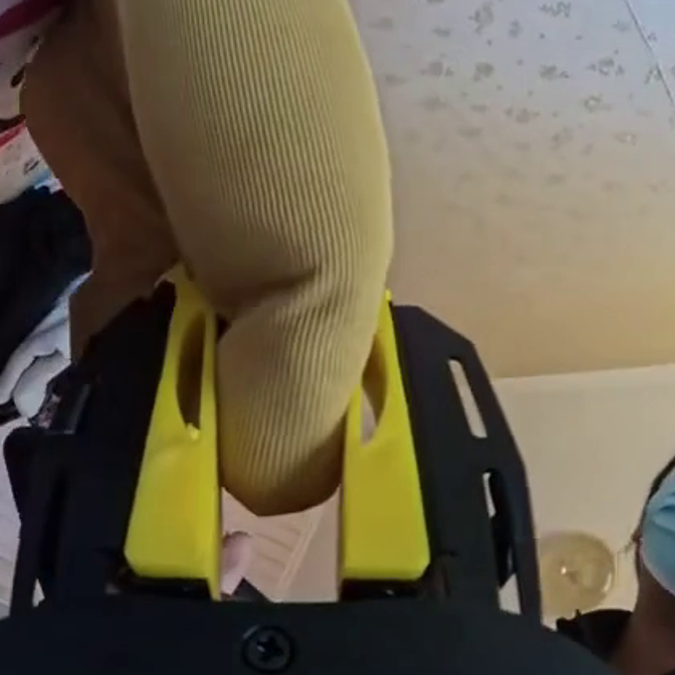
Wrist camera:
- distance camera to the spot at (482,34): 45.1 in
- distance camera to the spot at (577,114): 49.3 in
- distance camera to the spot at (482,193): 64.4 in
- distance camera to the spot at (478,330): 89.4 in
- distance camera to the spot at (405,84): 53.9 in
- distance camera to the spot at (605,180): 55.0 in
